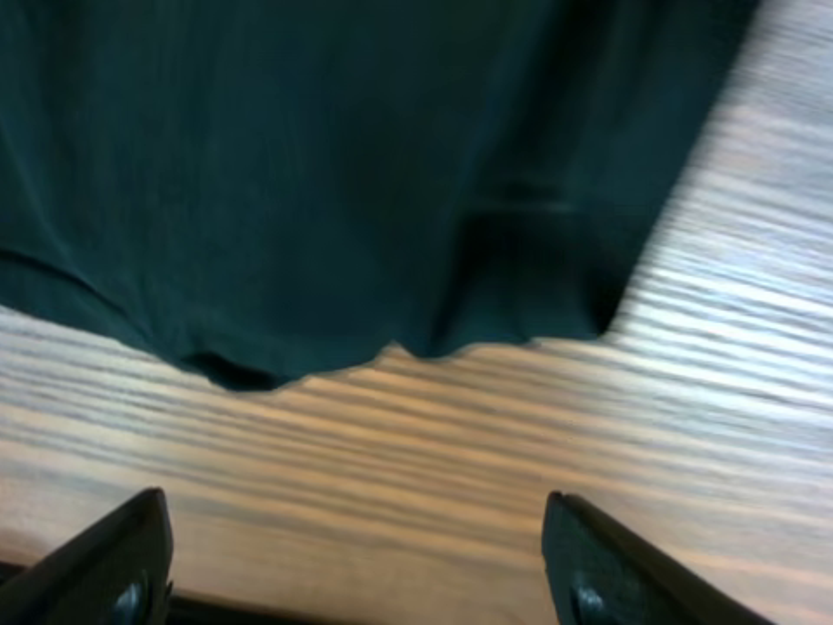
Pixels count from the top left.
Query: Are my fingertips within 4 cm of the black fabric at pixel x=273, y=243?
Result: No
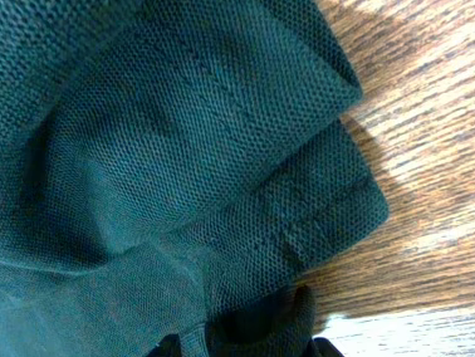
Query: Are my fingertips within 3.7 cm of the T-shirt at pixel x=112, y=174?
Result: No
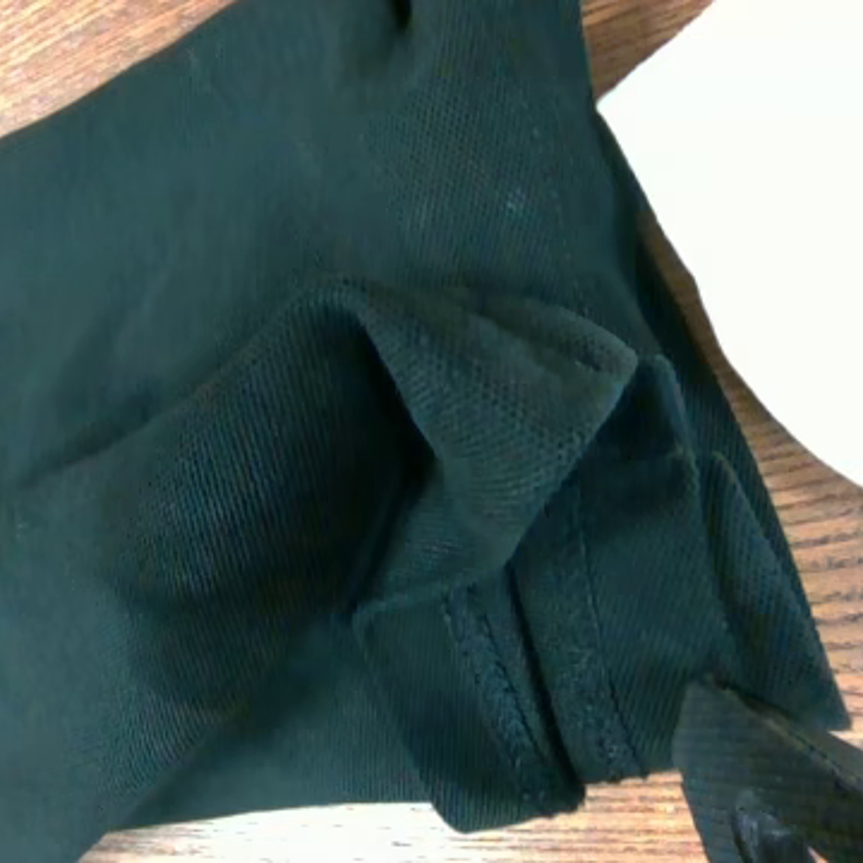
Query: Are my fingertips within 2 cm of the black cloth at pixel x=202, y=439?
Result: No
